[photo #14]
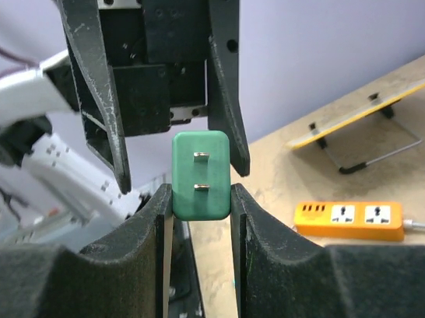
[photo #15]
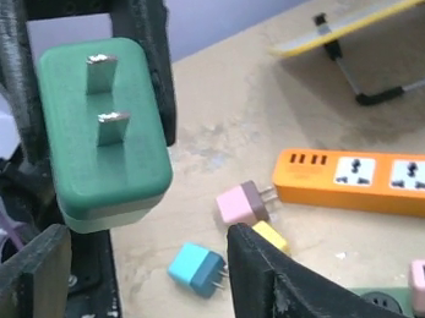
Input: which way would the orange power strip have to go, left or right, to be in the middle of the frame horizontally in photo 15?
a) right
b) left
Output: b)
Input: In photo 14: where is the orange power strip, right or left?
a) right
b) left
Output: a)
